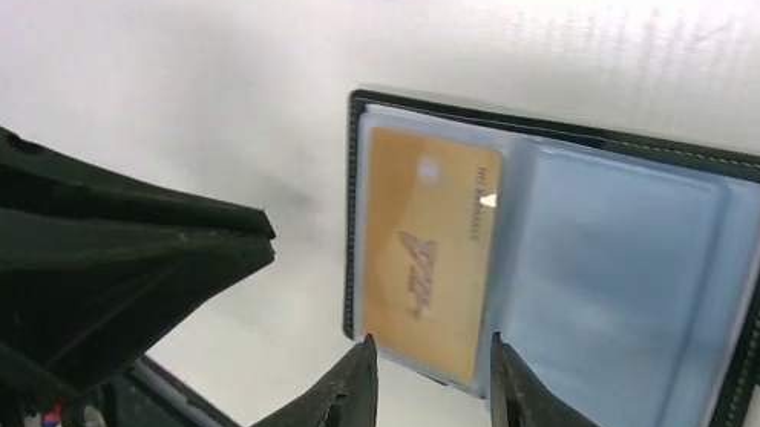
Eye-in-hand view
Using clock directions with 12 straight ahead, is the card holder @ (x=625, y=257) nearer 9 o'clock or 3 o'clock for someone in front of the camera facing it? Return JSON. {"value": "9 o'clock"}
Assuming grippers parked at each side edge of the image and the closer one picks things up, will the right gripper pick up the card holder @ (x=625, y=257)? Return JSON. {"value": "yes"}
